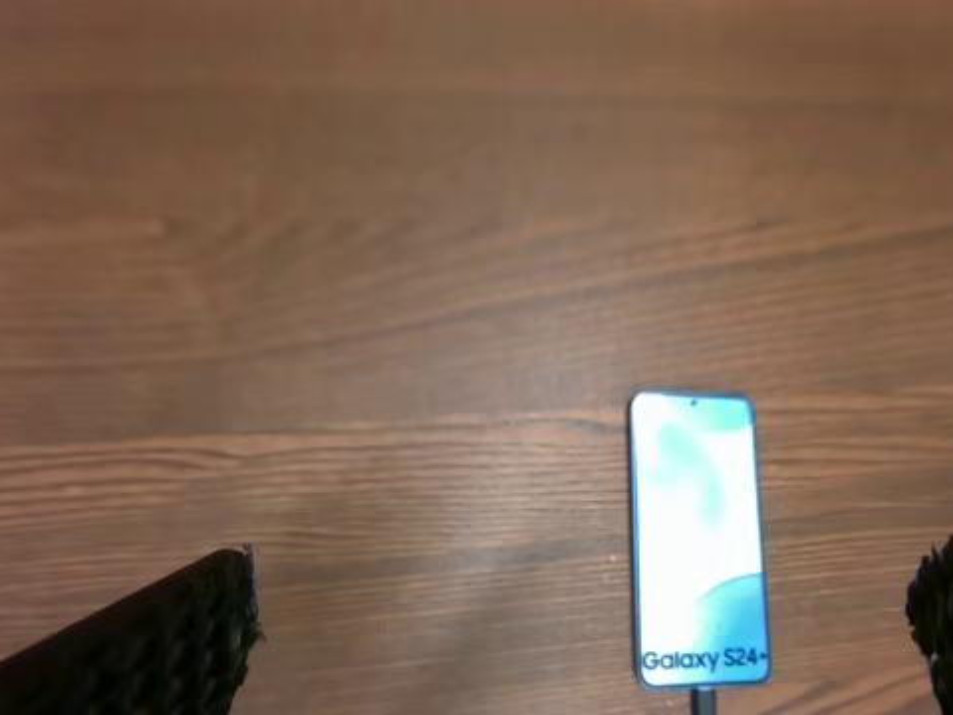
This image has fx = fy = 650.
Prompt: can u tell if the phone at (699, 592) is left or right of gripper
Response: Right.

Prompt: Estimate how much forward motion is left before the fingertips come level with the phone.
Response: Roughly 19.1 cm.

